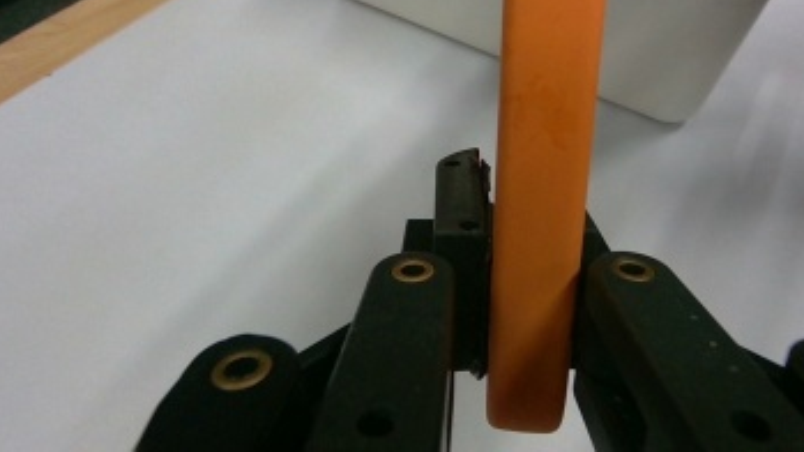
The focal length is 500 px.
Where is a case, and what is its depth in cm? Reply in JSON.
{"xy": [547, 130], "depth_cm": 7.4}
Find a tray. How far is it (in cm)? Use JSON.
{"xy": [650, 12], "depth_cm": 24.2}
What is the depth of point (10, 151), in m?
0.290
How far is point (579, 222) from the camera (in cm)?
7.8
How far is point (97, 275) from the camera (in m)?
0.241
